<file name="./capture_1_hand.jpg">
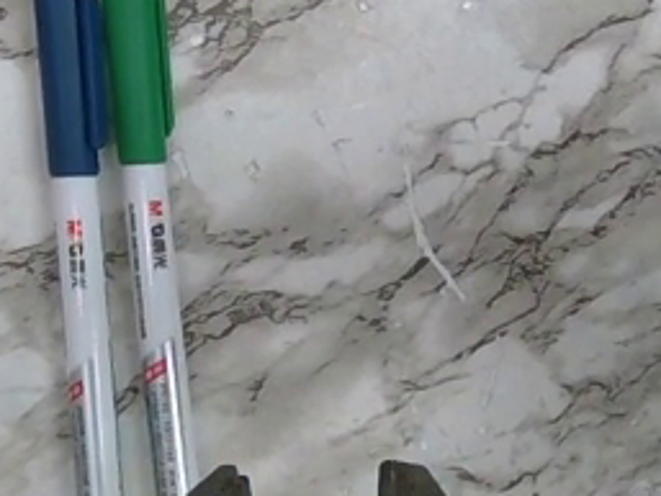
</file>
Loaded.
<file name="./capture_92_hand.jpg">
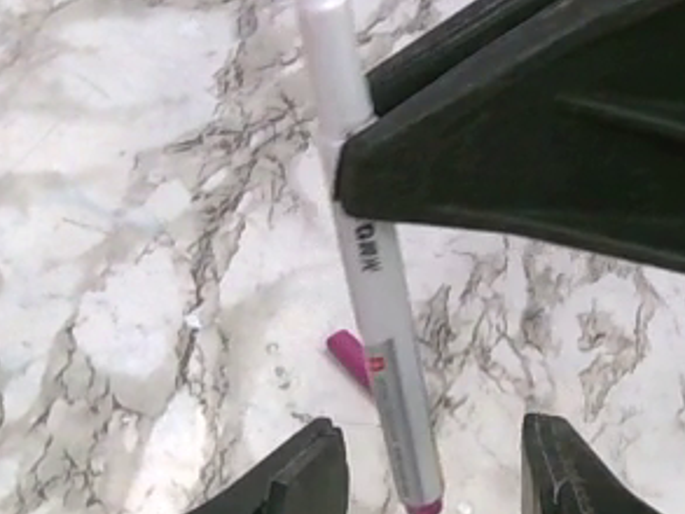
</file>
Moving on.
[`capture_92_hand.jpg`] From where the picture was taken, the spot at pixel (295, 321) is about 0.439 meters away.
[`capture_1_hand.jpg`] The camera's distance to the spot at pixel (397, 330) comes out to 0.259 meters.
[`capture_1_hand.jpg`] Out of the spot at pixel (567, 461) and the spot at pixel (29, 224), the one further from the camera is the spot at pixel (567, 461).
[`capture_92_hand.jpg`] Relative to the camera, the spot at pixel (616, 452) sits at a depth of 0.447 meters.
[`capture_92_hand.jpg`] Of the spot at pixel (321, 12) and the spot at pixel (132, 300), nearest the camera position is the spot at pixel (321, 12).
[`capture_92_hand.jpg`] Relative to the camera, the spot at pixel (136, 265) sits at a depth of 0.432 meters.
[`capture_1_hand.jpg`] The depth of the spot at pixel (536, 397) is 0.273 meters.
